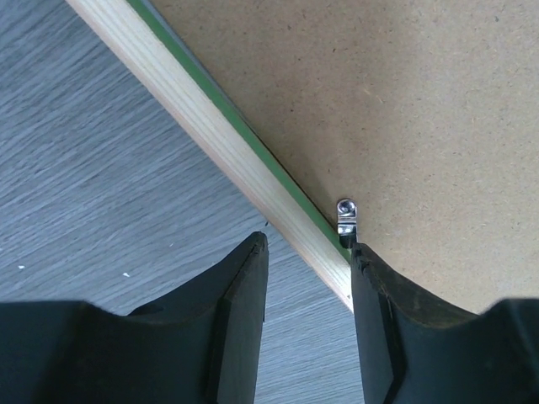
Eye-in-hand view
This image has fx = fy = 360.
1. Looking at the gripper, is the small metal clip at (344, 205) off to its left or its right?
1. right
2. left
1
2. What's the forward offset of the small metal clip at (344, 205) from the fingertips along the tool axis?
10 millimeters.
